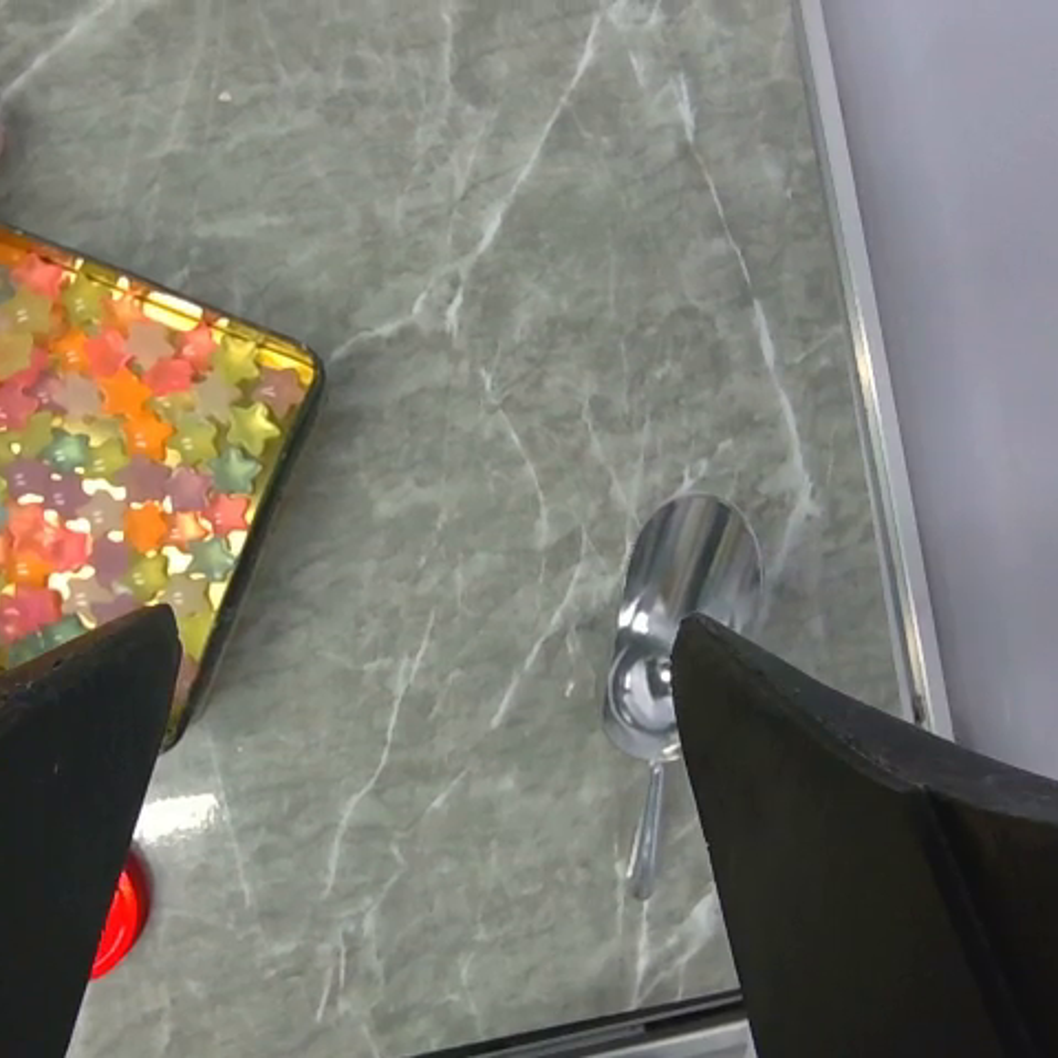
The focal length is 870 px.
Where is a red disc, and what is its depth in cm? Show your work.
Position in the image: (131, 909)
Opposite edges: (110, 971), (142, 866)
Size in pixels = √((142 - 110)² + (971 - 866)²) = 110 px
Physical size ≈ 4.4 cm
Depth = focal length · physical size / size in pixels = 870 · 4.4 / 110 = 34.8 cm
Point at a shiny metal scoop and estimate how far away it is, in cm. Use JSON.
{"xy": [693, 563], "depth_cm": 33.2}
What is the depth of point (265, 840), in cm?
37.8
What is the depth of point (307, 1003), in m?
0.378
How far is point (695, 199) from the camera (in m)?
0.395
